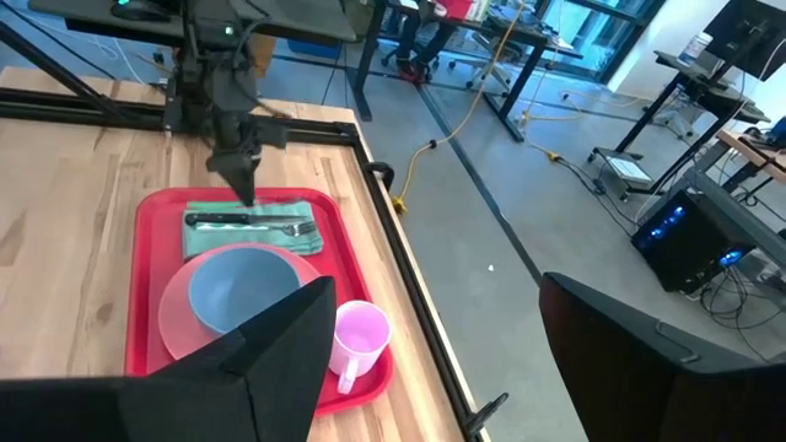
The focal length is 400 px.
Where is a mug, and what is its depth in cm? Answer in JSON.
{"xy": [361, 335], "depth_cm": 59.2}
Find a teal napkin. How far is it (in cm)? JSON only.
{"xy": [200, 240], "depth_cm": 66.8}
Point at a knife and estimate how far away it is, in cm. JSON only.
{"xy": [222, 219], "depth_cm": 71.5}
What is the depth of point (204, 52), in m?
0.537
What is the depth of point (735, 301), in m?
2.563
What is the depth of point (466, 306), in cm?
191.6
